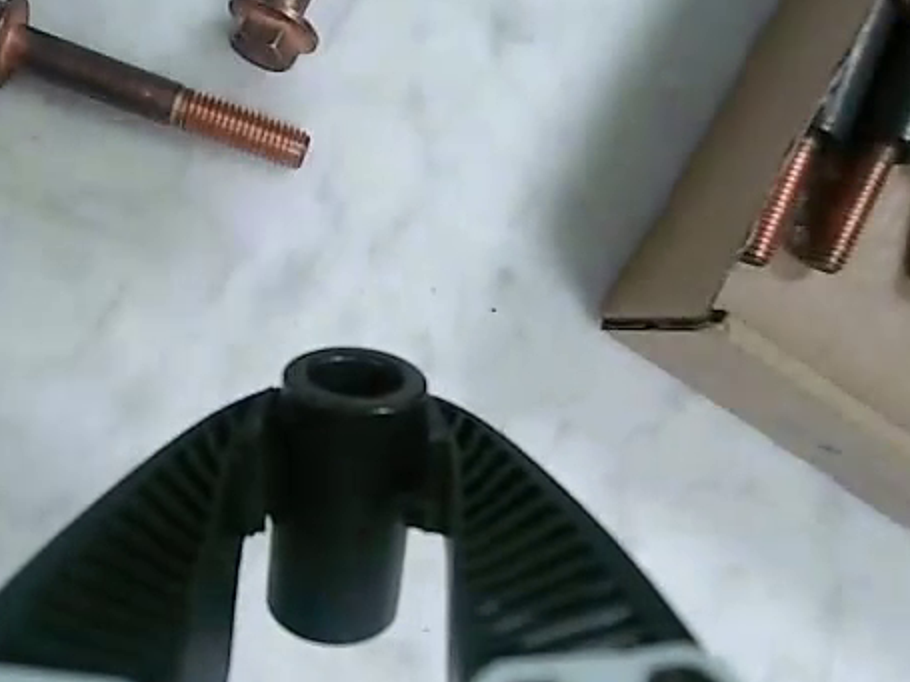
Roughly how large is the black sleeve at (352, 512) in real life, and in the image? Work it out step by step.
Physical size ≈ 4.1 cm
Edges: (352, 349), (352, 643)
Size in pixels = 643 - 349 = 294 px
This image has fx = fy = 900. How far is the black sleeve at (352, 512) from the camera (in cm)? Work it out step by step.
Distance = focal length * physical size / size in pixels = 900 * 4.1 / 294 = 12.6 cm
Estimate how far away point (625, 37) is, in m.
0.209
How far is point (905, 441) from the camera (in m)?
0.158
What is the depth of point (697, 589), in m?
0.204
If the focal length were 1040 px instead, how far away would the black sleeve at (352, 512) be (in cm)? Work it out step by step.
Distance = focal length * physical size / size in pixels = 1040 * 4.1 / 294 = 14.5 cm
